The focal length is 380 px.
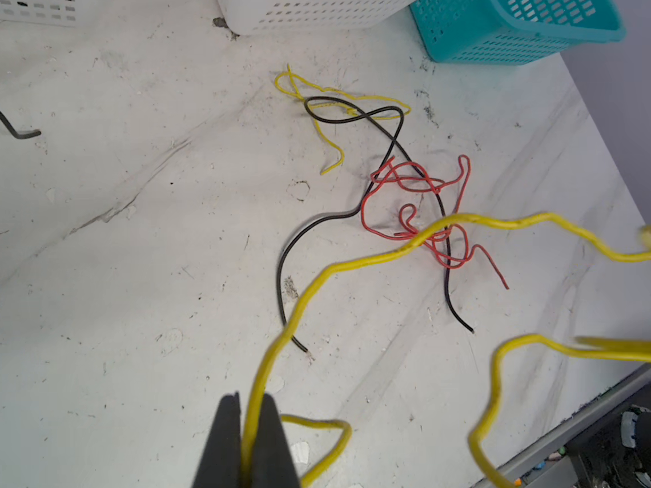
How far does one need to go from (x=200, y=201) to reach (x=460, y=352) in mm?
278

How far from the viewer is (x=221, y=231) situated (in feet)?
0.99

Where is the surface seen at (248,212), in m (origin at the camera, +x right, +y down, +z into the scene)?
(-0.067, -0.026, 0.320)

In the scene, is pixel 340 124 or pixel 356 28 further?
pixel 356 28

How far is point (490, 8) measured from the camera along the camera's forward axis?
1.306ft

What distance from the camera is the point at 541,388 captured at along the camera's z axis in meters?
0.46

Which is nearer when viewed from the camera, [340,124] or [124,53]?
[124,53]

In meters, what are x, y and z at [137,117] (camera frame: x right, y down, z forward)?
(-0.153, -0.096, 0.284)

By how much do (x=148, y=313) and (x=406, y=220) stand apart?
0.25 meters

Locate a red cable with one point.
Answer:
(464, 180)

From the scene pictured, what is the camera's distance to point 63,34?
0.865 ft

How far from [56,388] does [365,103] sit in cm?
37.1

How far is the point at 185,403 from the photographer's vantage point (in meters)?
0.26

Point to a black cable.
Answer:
(281, 265)

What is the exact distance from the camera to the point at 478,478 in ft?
1.26

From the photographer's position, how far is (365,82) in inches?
17.05

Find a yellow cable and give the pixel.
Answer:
(362, 262)

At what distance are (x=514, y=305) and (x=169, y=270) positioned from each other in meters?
0.37

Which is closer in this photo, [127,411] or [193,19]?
[127,411]

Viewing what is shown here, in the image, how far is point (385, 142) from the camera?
0.43 metres
